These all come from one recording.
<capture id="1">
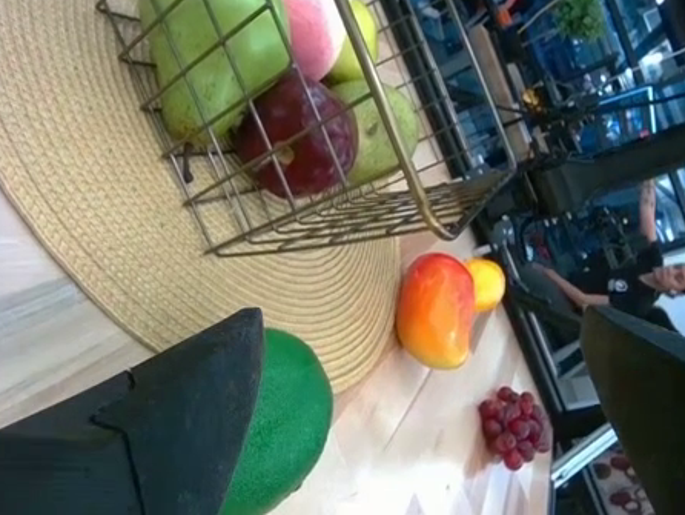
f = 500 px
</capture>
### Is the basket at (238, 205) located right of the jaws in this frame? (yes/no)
no

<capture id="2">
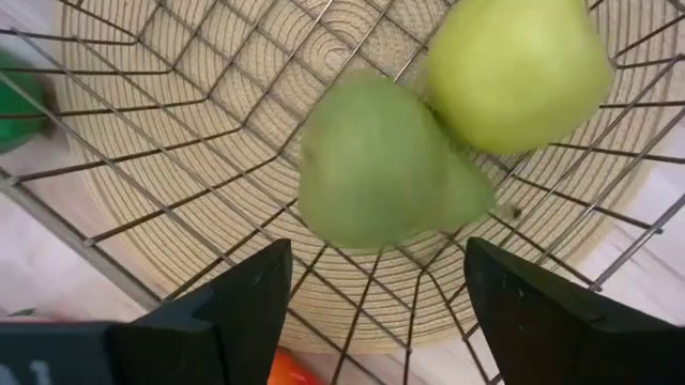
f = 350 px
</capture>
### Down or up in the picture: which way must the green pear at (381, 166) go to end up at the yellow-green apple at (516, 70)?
up

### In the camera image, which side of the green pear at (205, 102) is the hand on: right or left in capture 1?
right

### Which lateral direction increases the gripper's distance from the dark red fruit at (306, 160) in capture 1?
right

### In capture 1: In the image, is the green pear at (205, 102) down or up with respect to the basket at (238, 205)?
up

